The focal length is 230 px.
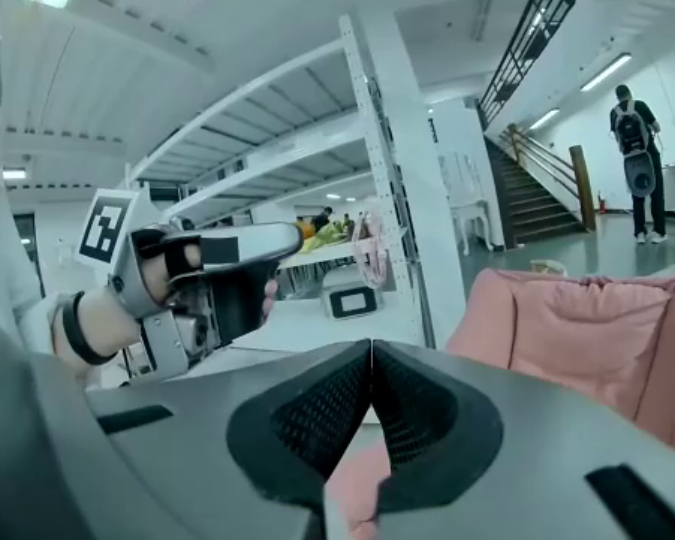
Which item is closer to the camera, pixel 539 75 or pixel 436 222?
pixel 436 222

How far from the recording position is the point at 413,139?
100.9 cm

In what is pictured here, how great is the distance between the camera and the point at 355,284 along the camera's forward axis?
113.4 centimetres

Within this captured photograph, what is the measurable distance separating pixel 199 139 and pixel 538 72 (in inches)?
175.14

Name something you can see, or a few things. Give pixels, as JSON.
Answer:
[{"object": "chair", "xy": [599, 341]}]

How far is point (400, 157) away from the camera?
1.06 meters

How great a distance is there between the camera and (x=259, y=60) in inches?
57.73

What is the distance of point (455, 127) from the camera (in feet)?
8.58

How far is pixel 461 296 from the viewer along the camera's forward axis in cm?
112.1

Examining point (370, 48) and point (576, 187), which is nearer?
point (370, 48)

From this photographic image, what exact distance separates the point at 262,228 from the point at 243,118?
1.33 m

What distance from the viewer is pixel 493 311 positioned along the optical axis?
1.704 feet

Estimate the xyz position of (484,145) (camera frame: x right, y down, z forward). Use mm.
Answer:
(1941, -1635, 2308)

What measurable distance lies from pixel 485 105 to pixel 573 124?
247.4cm

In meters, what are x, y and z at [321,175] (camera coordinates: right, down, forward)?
(-0.112, -0.570, 1.300)

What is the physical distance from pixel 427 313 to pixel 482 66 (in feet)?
18.28

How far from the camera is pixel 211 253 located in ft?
0.53

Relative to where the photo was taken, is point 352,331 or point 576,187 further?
point 576,187
